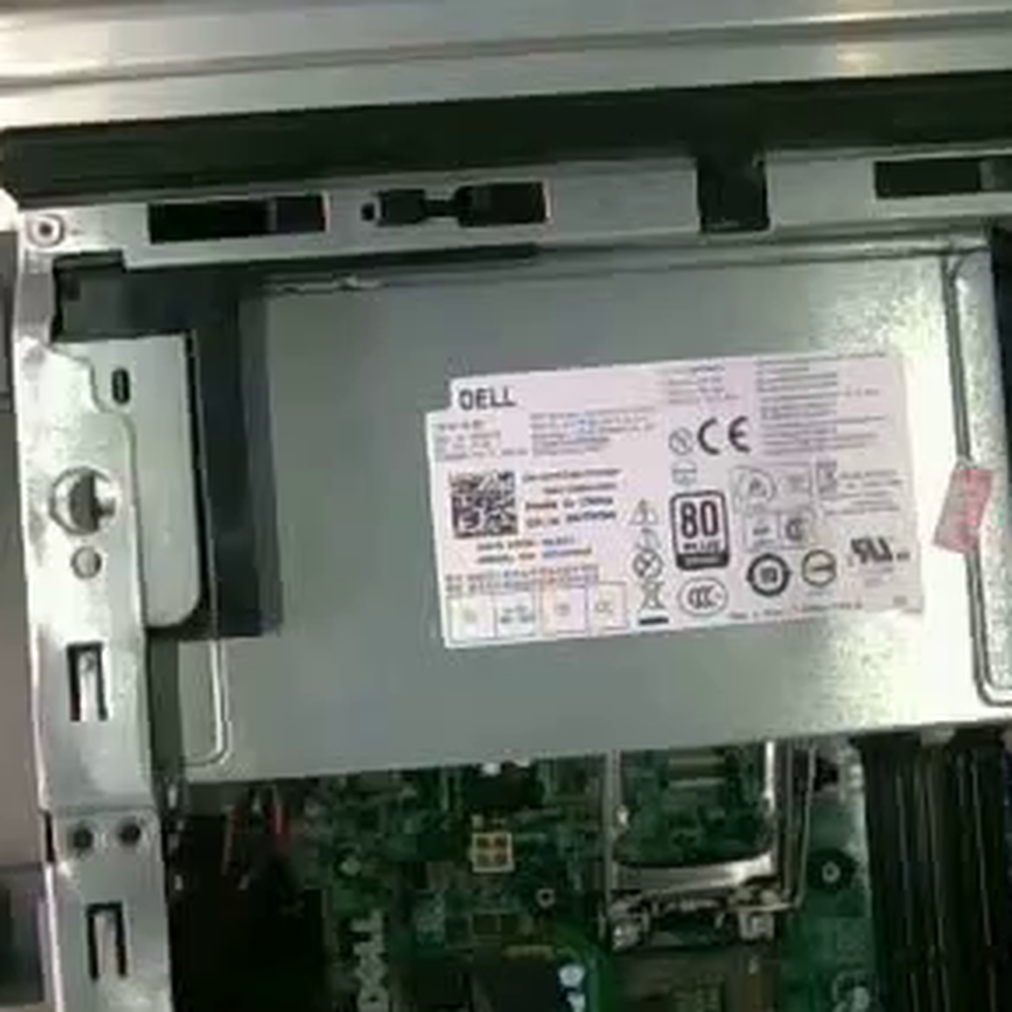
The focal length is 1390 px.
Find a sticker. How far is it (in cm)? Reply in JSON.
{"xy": [611, 502], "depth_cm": 22.0}
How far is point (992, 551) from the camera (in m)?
0.221
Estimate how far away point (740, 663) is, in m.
0.220
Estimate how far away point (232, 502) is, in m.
0.208
